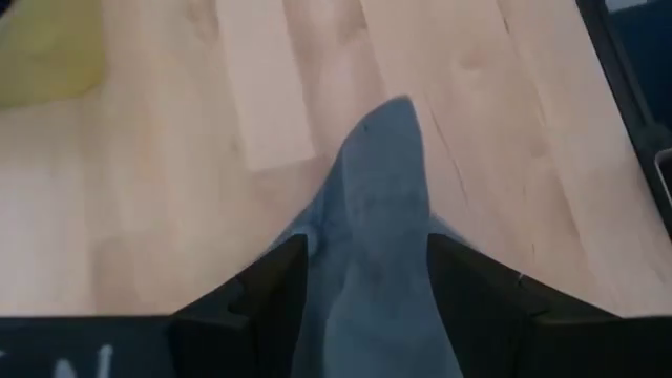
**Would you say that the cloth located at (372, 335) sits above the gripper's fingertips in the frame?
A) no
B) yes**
A)

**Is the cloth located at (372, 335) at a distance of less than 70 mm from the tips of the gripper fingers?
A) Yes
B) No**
B)

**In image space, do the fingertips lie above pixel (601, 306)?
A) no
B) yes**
B)

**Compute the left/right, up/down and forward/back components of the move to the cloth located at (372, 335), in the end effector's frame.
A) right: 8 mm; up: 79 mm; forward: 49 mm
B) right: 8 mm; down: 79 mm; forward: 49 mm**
B)

